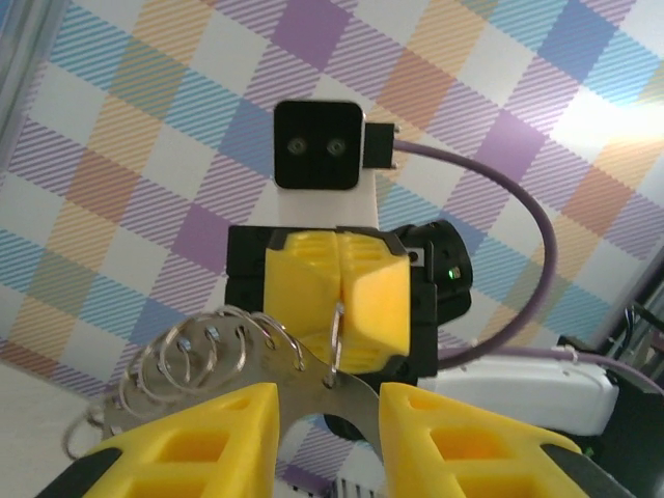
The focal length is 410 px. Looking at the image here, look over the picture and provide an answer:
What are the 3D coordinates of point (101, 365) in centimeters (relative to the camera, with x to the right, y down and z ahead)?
(-38.2, 19.6, 68.7)

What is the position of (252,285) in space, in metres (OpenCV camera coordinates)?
(-0.034, 0.017, 0.190)

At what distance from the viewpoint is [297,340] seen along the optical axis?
0.385ft

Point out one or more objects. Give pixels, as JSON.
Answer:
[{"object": "keyring", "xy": [300, 384]}]

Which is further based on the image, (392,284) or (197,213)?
(197,213)

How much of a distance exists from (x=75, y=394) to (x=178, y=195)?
34.5 cm

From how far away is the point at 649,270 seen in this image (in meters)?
0.680

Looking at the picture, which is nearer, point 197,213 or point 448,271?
point 448,271

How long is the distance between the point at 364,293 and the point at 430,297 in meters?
0.086

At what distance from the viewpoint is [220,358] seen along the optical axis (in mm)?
114

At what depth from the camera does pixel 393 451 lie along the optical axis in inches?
3.07

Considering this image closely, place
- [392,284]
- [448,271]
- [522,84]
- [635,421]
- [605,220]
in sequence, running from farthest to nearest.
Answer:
[605,220]
[522,84]
[635,421]
[448,271]
[392,284]

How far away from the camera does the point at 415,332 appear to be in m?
0.189

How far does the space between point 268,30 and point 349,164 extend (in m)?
0.481

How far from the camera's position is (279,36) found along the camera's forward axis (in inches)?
22.79

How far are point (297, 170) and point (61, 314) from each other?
2.133 feet

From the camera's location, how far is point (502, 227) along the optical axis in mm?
658

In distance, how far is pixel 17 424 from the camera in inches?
20.80
